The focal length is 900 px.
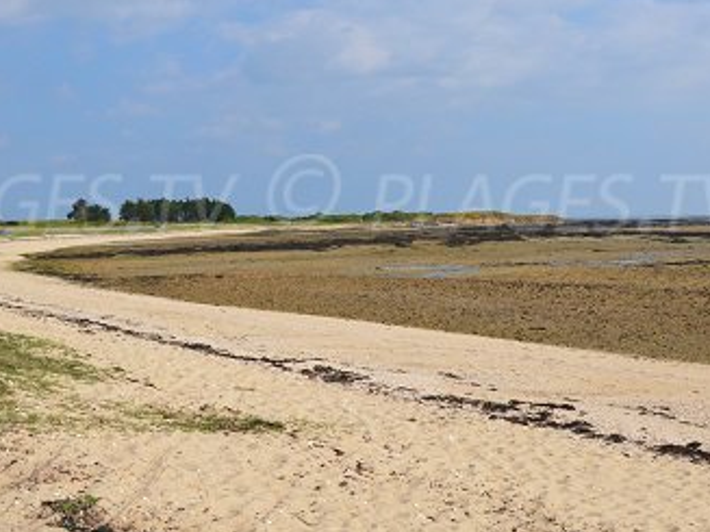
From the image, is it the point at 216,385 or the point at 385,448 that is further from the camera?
the point at 216,385

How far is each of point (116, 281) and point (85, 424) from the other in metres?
27.6

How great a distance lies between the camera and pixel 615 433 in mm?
11938

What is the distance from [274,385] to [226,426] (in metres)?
3.41

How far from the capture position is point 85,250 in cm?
6284

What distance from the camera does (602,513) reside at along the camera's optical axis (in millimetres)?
8462

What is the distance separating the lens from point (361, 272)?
3877cm

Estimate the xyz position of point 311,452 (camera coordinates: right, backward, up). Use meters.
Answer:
(-0.48, -10.06, -2.06)

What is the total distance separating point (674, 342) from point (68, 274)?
28.8 metres

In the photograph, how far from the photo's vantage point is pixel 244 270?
4188cm

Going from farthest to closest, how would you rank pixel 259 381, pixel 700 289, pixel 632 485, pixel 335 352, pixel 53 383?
pixel 700 289
pixel 335 352
pixel 259 381
pixel 53 383
pixel 632 485

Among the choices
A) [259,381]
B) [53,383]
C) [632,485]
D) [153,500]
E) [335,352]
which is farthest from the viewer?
[335,352]

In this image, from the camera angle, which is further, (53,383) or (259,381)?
(259,381)

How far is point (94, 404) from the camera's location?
1162 cm

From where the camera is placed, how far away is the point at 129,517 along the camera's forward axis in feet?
24.7

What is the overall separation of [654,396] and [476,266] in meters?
26.7

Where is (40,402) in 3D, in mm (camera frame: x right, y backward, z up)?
(-3873, -11231, -1681)

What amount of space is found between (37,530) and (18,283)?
95.0 feet

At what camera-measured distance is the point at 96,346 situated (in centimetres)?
1698

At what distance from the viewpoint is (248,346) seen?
19.4m

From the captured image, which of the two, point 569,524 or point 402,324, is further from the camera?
point 402,324

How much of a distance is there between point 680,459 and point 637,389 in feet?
14.2

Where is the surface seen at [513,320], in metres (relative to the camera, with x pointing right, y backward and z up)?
(4.10, -23.39, -1.40)
